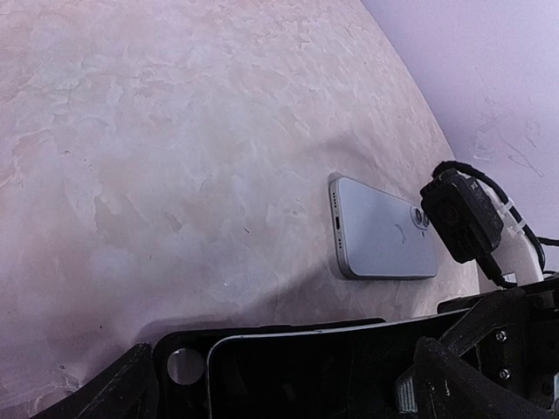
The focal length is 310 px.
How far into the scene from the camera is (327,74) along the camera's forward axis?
26.7 cm

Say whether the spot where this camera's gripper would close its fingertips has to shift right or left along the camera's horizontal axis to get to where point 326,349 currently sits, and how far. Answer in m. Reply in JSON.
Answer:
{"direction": "right", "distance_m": 0.018}

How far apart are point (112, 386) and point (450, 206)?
178 millimetres

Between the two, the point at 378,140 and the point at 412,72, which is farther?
the point at 412,72

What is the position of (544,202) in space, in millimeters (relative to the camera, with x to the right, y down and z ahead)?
(535, -14, 464)

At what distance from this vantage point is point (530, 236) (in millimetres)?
138

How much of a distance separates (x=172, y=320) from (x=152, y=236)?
3.6cm

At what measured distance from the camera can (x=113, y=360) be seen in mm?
95

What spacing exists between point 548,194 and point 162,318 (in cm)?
67.8

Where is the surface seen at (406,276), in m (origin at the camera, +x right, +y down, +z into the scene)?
(0.104, 0.055, 0.237)

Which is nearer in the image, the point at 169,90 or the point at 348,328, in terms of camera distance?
the point at 348,328

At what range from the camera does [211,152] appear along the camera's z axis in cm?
15.6

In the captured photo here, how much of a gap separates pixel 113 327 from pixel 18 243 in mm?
49

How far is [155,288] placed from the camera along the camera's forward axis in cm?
11.6

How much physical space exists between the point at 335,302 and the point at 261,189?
0.081 metres

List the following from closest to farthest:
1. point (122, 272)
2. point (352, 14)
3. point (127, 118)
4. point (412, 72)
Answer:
point (122, 272) < point (127, 118) < point (352, 14) < point (412, 72)

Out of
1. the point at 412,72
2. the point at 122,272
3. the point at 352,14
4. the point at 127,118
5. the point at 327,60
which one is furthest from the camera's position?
the point at 412,72

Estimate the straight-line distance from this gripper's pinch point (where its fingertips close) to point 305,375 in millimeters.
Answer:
27

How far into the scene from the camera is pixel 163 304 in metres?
0.116

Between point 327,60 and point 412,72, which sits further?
point 412,72

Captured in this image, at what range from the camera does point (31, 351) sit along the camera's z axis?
0.076m

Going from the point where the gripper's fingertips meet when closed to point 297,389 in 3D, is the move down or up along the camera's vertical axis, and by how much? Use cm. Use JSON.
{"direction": "down", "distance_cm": 2.3}

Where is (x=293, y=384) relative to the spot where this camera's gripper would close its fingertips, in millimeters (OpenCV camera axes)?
(4, 20, 17)

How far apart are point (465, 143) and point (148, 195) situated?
0.596 meters

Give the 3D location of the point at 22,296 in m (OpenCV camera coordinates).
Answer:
(-0.092, 0.031, 0.080)

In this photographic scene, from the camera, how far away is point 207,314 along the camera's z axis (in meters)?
0.127

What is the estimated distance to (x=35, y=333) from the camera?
0.259 feet
